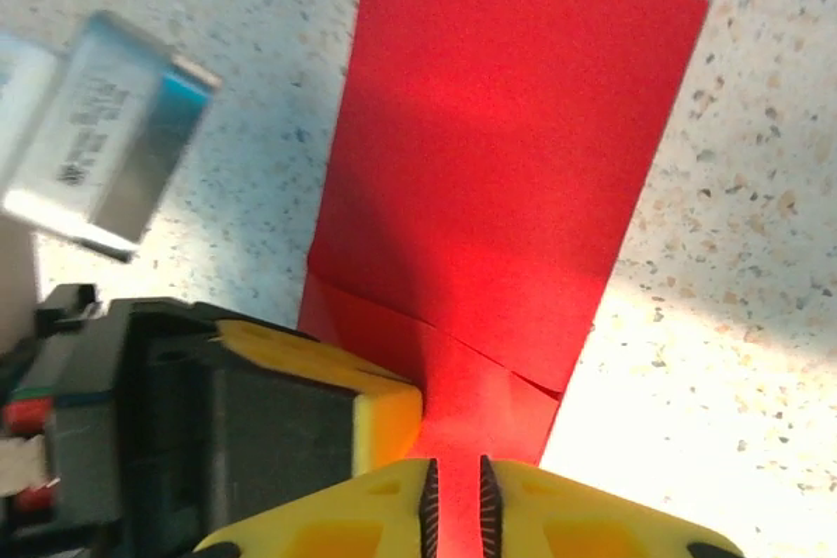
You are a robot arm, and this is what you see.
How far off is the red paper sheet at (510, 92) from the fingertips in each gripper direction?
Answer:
right by 1.4 cm / up by 5.3 cm / forward by 8.2 cm
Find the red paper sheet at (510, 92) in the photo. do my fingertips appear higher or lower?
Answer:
lower
